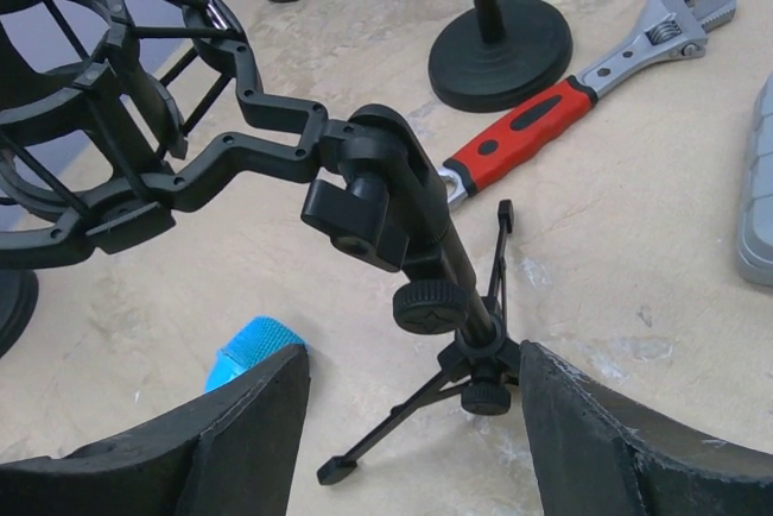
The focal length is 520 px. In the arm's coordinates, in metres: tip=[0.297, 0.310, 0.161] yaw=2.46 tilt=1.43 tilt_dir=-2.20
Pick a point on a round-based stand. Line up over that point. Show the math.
Round-based stand: pixel (500, 54)
Where the gripper would land: (498, 496)
Gap right in the picture ≈ 0.038 m
Gap up in the picture ≈ 0.294 m
Picture right, in the arm's axes = (cos(yaw), sin(yaw)) = (cos(2.46), sin(2.46)) = (-0.777, 0.630)
Picture up, in the arm's axes = (-sin(yaw), cos(yaw)) = (-0.630, -0.777)
Move = gap right × picture right + gap up × picture up = 0.038 × (-0.777, 0.630) + 0.294 × (-0.630, -0.777) = (-0.215, -0.204) m
Target = tip + move = (0.297, 0.310) + (-0.215, -0.204) = (0.082, 0.106) m
Distance to move = √((-0.215)² + (-0.204)²) = 0.296 m
Lined up already (within 0.02 m)? 0.296 ≥ 0.02, so no
